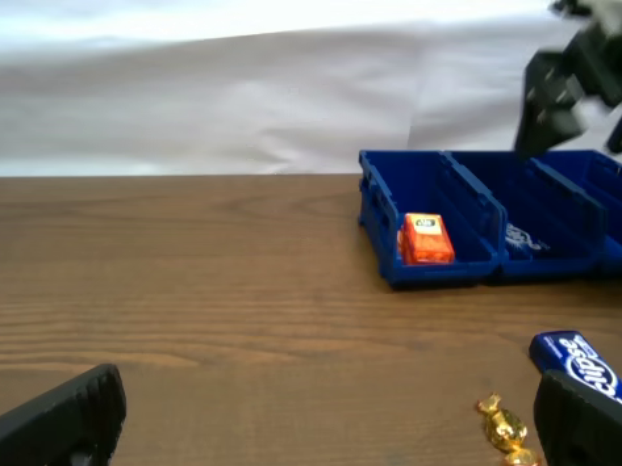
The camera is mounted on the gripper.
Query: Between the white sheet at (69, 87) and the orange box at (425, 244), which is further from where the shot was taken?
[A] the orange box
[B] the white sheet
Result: B
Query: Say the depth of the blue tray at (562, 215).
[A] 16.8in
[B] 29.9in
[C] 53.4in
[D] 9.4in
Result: A
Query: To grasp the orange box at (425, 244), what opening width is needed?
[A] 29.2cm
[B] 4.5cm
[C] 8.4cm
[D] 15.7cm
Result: B
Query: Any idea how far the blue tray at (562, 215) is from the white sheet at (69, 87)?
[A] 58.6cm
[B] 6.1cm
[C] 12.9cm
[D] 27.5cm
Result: A
